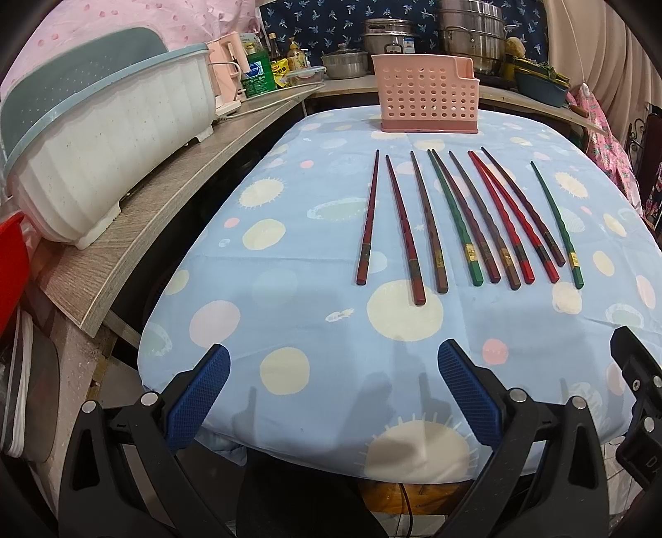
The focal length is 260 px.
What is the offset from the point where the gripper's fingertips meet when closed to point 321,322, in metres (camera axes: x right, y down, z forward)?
(-0.007, 0.004, 0.049)

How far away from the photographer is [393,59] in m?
0.30

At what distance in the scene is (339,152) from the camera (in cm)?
36.2

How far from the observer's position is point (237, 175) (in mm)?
577

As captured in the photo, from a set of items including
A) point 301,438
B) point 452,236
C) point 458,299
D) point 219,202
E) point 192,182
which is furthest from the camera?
point 219,202

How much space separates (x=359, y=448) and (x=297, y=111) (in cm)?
76.3

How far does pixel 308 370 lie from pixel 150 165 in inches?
14.02

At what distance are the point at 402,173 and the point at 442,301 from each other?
18.6cm

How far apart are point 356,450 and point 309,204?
242mm

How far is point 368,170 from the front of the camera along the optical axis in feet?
1.01

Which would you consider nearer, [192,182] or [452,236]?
[452,236]

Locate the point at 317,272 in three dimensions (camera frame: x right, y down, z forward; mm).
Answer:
(-12, 4, 211)

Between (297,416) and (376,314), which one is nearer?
(297,416)

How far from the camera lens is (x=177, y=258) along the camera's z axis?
0.59 m

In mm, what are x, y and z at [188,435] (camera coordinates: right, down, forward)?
(-49, 57, 63)

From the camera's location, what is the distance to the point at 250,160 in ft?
1.79

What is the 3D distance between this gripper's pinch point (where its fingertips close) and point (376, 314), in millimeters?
55

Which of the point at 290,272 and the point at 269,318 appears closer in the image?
the point at 269,318

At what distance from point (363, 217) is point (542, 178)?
27.1 cm

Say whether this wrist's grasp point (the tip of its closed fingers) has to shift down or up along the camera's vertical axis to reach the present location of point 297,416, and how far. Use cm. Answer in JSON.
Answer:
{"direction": "down", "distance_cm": 5.6}

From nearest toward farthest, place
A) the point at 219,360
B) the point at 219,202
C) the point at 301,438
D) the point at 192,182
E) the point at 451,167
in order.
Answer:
the point at 219,360
the point at 301,438
the point at 192,182
the point at 451,167
the point at 219,202

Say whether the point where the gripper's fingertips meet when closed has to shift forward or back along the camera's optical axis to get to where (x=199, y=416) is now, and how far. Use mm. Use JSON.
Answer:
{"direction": "back", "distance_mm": 56}

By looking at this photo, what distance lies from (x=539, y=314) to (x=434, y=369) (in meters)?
0.10

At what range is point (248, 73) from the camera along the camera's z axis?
61.4cm

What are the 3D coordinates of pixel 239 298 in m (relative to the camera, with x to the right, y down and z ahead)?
(-0.079, 0.026, 0.207)

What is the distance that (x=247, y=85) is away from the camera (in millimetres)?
649

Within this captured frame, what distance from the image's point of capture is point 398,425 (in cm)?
12.3
